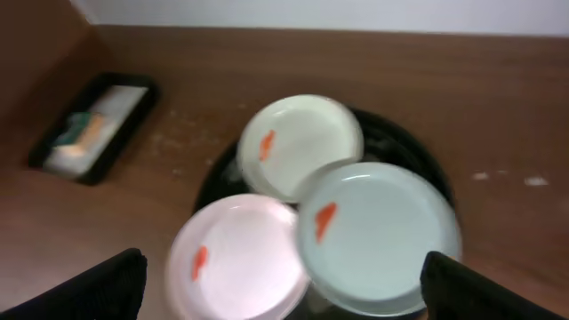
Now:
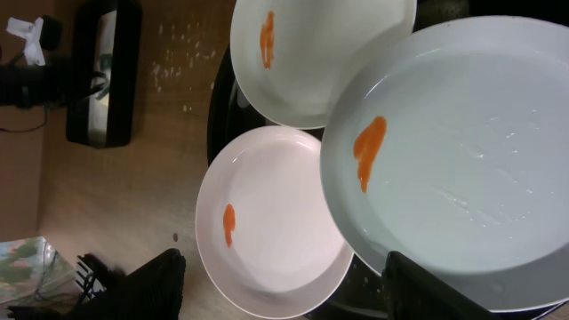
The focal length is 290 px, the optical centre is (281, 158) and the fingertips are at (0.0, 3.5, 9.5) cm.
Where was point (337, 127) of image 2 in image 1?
[307, 203]
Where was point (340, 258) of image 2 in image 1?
[289, 297]
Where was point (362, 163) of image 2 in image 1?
[319, 227]
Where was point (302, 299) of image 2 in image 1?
out of view
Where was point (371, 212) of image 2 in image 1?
[320, 260]
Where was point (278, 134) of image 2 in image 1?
[260, 201]
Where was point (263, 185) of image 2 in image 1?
[237, 236]
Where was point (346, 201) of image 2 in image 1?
[306, 250]
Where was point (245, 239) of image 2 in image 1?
[212, 276]
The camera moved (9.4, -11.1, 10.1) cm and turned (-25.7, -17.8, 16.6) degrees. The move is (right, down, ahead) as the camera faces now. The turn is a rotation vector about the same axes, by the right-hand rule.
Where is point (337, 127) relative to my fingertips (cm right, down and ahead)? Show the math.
In image 1: (307, 203)
Lens distortion: small
Corrected for the turn = (307, 203) rotated by (25.7, 17.8, -16.6) degrees = (400, 43)
Disparity in y = 43 - 127 = -84 px
Pixels from centre = 43 - 158 = -115 px
Depth = (focal length × move down - pixels from centre × move ahead) / disparity = (290 × (-11.1) - (-115) × 10.1) / (-84) = (-3219 - (-1161.5)) / (-84) = -2057.5 / (-84) = 24.5 cm
Right of the camera = (x - centre x) × depth / focal length = (337 - 281) × 24.5 / 290 = 4.7 cm
Down from the camera = (y - centre y) × depth / focal length = (127 - 158) × 24.5 / 290 = -2.6 cm
From the fingertips = (right, down, depth) - fingertips = (4.7, -2.6, 24.5) - (0.0, 3.5, 9.5) = (4.7, -6.1, 15.0) cm
Is that point where the fingertips would close? no
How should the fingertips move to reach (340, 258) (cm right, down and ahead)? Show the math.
In image 1: (289, 297)
Lens distortion: small
Corrected for the turn = (289, 297) rotated by (25.7, 17.8, -16.6) degrees = (399, 142)
Disparity in y = 142 - 258 = -116 px
Pixels from centre = 142 - 158 = -16 px
Depth = (focal length × move down - pixels from centre × move ahead) / disparity = (290 × (-11.1) - (-16) × 10.1) / (-116) = (-3219 - (-161.6)) / (-116) = -3057.4 / (-116) = 26.4 cm
Right of the camera = (x - centre x) × depth / focal length = (340 - 281) × 26.4 / 290 = 5.4 cm
Down from the camera = (y - centre y) × depth / focal length = (258 - 158) × 26.4 / 290 = 9.1 cm
From the fingertips = (right, down, depth) - fingertips = (5.4, 9.1, 26.4) - (0.0, 3.5, 9.5) = (5.4, 5.6, 16.9) cm
Is that point where the fingertips would close? no
